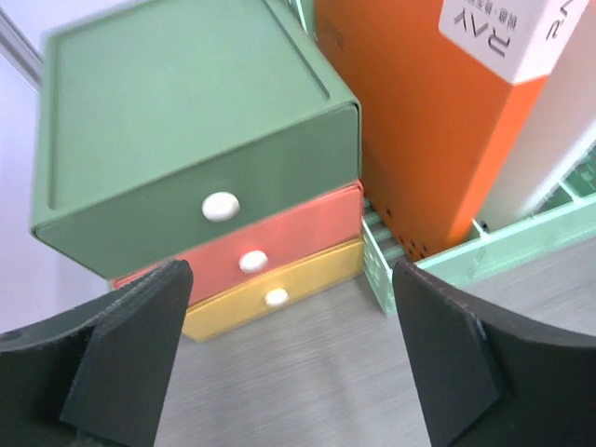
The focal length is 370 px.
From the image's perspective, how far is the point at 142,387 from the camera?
10.2cm

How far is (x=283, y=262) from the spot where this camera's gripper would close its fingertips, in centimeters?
15.7

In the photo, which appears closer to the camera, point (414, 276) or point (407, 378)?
point (414, 276)

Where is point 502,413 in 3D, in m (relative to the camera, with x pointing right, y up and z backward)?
(0.040, -0.037, -0.071)

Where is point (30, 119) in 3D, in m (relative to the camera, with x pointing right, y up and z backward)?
(-0.335, 0.132, -0.451)

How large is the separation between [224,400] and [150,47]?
30.0cm

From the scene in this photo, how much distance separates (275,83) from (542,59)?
0.134 m

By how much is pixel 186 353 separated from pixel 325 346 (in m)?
0.139

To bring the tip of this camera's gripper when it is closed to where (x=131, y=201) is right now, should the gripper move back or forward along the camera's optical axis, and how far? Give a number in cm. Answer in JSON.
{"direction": "forward", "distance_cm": 4.1}

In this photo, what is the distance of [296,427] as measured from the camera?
12.31 inches

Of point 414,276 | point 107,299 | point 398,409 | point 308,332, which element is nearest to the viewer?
point 107,299

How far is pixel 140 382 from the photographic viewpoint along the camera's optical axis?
0.329 ft

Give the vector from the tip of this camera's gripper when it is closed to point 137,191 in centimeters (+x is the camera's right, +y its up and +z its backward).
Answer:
(-8.0, 3.6, -3.9)

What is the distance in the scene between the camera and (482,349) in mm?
78

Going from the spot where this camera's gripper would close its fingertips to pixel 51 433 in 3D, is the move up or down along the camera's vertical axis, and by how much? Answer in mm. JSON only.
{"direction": "down", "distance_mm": 21}

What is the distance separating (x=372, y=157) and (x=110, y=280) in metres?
0.251

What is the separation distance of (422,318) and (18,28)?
0.587 metres

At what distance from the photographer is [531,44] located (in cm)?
15.7

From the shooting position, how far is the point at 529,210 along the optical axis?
0.964ft

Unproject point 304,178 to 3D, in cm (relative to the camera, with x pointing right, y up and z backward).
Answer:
(0.4, 2.9, -22.5)

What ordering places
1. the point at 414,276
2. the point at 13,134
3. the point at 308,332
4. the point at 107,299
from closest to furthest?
the point at 107,299, the point at 414,276, the point at 308,332, the point at 13,134

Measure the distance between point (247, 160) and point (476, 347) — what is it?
0.487ft

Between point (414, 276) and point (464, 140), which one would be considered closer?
point (414, 276)

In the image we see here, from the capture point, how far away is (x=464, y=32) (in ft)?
0.612

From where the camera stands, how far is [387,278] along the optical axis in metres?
0.289

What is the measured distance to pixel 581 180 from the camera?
1.216 ft

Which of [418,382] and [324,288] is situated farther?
[324,288]
